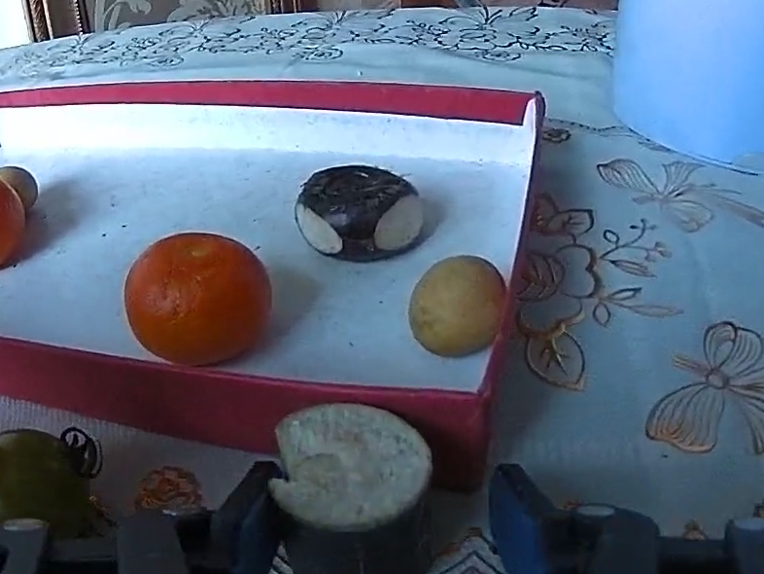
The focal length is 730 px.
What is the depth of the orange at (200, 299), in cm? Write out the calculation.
True size ≈ 4.4 cm
Edge pixels: (124, 299), (271, 299)
Size in the image = 271 − 124 = 147 px
Distance from the camera = focal length × true size / size in the image = 730 × 4.4 / 147 = 21.9 cm
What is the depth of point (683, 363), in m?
0.208
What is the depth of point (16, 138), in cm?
37.6
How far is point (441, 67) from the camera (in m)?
0.439
